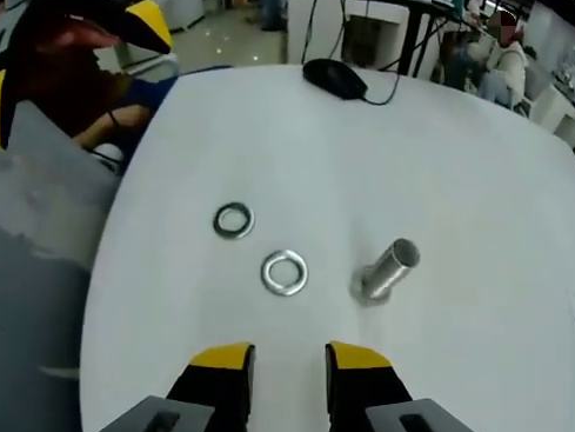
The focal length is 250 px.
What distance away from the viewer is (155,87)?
0.64 meters

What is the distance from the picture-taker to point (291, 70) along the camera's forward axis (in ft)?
1.23

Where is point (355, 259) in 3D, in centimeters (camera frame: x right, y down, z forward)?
(5.5, 3.4, 19.3)

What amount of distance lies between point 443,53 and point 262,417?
2491mm

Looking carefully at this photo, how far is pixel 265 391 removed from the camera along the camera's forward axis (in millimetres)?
138

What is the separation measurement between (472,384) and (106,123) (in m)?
0.80

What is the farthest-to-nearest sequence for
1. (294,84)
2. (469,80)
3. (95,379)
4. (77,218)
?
(469,80), (294,84), (77,218), (95,379)

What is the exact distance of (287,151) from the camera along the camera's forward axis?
0.852ft

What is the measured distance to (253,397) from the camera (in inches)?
5.33

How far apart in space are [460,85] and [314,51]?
1.23 m

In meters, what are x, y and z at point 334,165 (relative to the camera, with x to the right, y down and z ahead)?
(0.048, -0.052, 0.249)

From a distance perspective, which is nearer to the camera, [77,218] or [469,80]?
[77,218]

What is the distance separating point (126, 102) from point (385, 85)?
64.9cm

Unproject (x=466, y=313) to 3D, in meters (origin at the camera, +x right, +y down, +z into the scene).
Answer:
(0.156, 0.080, 0.163)

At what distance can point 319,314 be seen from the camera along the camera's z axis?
169 millimetres

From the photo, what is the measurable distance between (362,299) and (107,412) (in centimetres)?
23.3

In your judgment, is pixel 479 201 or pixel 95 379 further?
pixel 479 201

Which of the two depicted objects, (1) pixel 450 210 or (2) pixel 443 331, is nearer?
(2) pixel 443 331

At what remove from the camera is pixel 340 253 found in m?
0.20

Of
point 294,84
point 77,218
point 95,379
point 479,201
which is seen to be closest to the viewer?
point 95,379

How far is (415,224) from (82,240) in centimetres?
35.1

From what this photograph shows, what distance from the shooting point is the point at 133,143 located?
511mm

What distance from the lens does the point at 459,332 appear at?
0.508 feet
